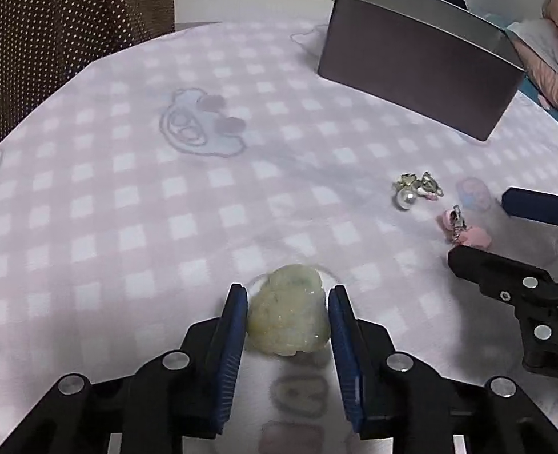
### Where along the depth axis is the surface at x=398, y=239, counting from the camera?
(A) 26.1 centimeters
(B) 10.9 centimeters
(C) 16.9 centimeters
C

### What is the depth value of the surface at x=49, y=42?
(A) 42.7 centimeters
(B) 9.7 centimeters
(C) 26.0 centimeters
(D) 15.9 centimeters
A

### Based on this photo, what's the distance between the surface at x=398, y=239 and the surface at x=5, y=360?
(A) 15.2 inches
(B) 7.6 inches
B

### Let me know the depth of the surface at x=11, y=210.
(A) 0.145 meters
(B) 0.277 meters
A

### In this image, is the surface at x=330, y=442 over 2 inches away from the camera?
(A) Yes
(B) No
A

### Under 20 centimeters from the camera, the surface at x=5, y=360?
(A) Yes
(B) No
A

